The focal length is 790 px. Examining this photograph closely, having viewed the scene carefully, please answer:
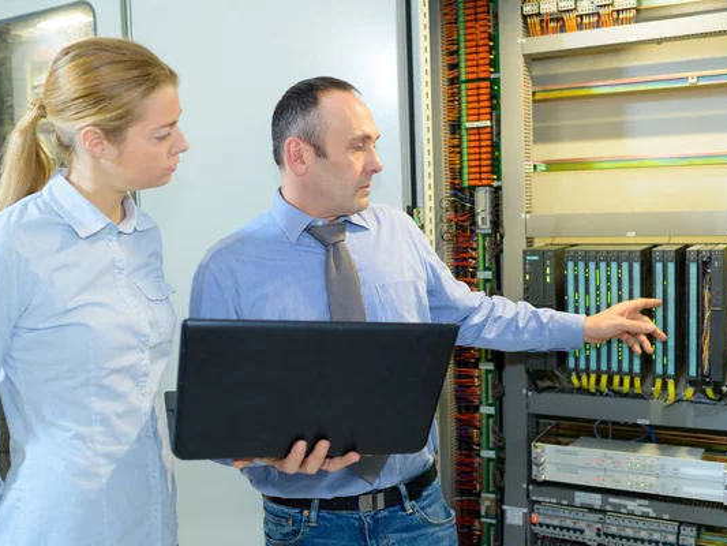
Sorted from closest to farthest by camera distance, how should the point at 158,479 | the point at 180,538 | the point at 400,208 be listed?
1. the point at 158,479
2. the point at 400,208
3. the point at 180,538

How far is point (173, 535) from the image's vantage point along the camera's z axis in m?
1.50

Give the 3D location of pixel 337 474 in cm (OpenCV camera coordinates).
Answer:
(-5, 41, 160)

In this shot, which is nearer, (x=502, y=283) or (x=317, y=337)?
(x=317, y=337)

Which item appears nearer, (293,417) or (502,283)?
(293,417)

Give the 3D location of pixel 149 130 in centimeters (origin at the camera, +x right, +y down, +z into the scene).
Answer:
(-37, -25, 138)

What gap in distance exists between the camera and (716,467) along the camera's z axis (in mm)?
2155

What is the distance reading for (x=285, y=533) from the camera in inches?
63.6

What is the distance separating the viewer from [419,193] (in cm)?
218

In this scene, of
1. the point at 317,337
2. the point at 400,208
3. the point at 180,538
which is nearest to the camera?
the point at 317,337

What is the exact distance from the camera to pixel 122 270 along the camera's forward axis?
1.40 metres

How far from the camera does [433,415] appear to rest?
132 centimetres

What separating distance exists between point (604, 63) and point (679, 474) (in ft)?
4.52

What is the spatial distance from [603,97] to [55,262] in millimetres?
2051

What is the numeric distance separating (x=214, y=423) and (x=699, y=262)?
150 cm

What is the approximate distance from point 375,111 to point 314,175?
0.54 metres

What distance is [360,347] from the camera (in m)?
1.20

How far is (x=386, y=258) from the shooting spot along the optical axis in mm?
1741

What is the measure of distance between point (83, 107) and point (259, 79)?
1.07m

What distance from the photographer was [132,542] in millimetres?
1378

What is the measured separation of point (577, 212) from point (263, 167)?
1.06 metres

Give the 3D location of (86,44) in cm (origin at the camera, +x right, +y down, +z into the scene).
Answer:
(-47, -39, 135)
